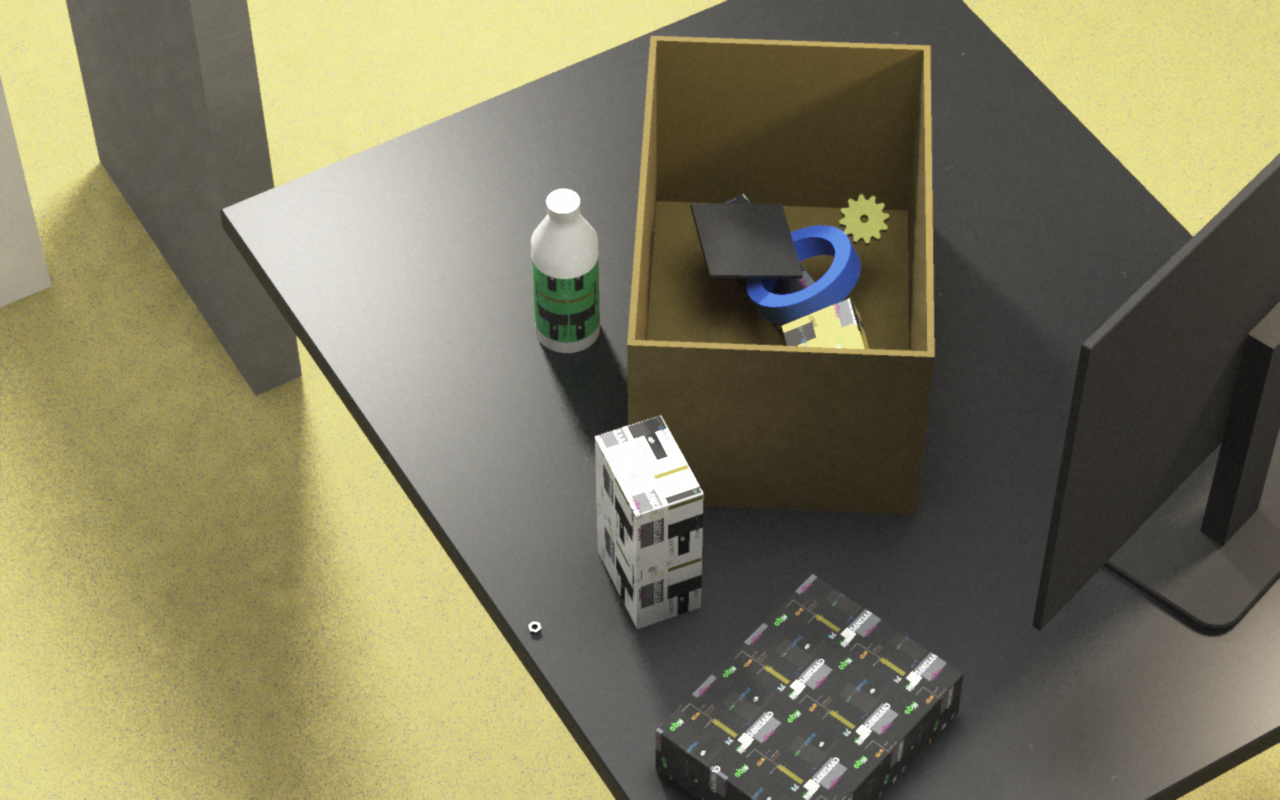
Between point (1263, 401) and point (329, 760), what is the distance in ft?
4.791

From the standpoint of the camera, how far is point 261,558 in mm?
3683

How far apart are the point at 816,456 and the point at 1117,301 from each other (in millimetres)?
401

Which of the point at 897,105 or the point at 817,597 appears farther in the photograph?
the point at 897,105

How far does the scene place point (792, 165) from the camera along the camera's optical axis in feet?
9.200

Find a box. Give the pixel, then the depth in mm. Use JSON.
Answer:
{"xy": [649, 521], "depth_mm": 2416}

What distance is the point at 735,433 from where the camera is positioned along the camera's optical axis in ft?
8.310

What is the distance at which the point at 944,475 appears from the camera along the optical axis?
103.83 inches

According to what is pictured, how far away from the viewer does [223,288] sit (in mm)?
3756

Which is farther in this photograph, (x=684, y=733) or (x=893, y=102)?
(x=893, y=102)

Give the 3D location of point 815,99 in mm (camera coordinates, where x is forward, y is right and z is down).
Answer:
(2734, 166, -285)

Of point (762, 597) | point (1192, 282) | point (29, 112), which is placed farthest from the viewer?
point (29, 112)

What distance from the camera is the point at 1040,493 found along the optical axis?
8.608 ft

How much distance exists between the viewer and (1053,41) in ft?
14.051

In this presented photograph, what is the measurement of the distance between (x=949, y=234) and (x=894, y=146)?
0.113 metres

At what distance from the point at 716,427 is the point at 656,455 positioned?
10.3 centimetres

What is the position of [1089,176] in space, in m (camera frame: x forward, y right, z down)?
(2.877, 0.448, -0.223)

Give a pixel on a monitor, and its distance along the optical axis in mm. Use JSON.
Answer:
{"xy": [1169, 417], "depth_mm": 2332}

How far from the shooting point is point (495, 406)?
2691mm
